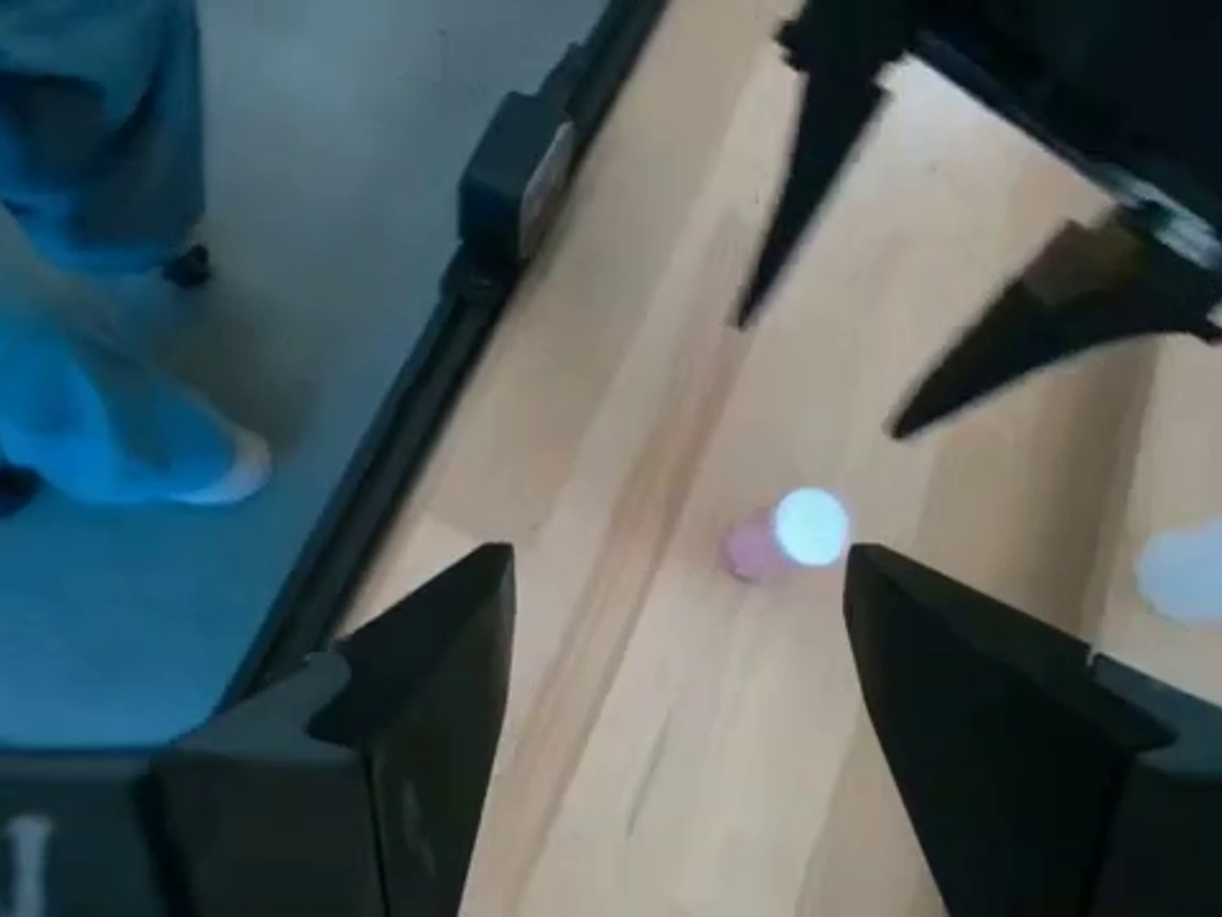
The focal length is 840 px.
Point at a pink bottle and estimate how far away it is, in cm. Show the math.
Position in the image: (790, 536)
Edges: (780, 503), (793, 565)
Size in pixels = sqrt((793 - 780)^2 + (565 - 503)^2) = 63 px
Real size: about 2.0 cm
Distance = focal length * real size / size in pixels = 840 * 2.0 / 63 = 26.7 cm
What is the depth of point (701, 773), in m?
0.302
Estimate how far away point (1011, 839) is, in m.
0.073
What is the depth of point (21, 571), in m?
0.991
